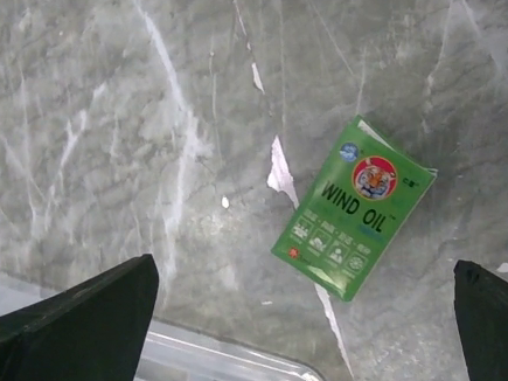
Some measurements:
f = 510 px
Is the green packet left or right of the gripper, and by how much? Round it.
right 1 inch
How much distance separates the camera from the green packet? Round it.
7 inches
